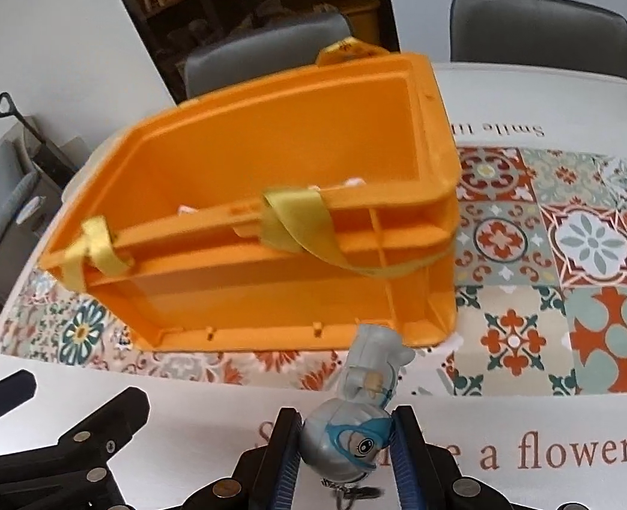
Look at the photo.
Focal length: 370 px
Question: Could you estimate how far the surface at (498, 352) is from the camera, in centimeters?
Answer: approximately 23.6 cm

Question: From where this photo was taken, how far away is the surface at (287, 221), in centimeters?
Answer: approximately 15.6 cm

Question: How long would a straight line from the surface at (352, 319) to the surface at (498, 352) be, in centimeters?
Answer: approximately 11.0 cm

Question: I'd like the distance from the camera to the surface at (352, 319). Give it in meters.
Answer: approximately 0.262 m

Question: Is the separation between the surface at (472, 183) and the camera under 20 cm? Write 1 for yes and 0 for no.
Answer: 0

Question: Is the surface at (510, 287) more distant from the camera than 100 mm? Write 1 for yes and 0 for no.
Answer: 1

